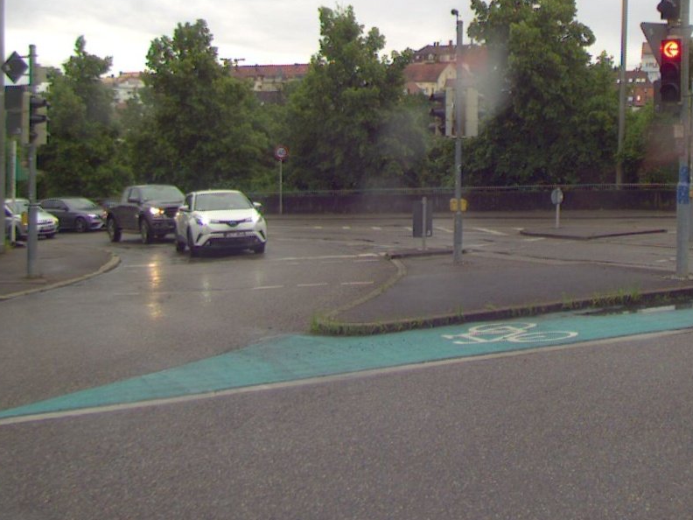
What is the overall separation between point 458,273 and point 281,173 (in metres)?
30.8

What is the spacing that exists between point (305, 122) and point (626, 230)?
74.4 feet

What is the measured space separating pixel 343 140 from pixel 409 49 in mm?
5132

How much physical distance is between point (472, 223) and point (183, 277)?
12.4 metres

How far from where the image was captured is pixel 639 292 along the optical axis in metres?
10.2

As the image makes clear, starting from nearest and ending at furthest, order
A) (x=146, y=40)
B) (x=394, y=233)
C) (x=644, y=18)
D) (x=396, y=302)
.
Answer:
(x=396, y=302) → (x=644, y=18) → (x=394, y=233) → (x=146, y=40)

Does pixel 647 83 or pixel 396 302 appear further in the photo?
pixel 647 83

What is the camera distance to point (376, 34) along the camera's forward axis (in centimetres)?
4022

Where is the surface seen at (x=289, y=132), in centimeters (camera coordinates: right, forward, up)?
(-268, 4087, 581)

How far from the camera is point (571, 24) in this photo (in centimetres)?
3315

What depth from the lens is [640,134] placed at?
97.9 ft

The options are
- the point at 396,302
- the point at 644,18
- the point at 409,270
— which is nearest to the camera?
the point at 396,302

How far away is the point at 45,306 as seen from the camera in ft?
36.1

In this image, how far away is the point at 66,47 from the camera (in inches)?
1955

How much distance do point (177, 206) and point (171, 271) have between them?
24.0 feet

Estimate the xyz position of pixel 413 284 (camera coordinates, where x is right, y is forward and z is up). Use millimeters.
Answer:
(850, 10797, -298)

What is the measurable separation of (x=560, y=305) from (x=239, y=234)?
1195 centimetres

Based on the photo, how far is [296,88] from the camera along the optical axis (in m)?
39.5

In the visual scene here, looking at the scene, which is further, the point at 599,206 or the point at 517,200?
the point at 517,200

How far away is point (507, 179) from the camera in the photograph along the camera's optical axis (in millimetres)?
36470

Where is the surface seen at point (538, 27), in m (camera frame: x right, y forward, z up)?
(7.54, 32.68, 8.73)

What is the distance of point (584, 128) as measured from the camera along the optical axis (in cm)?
3215

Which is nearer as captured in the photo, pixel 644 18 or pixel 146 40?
pixel 644 18
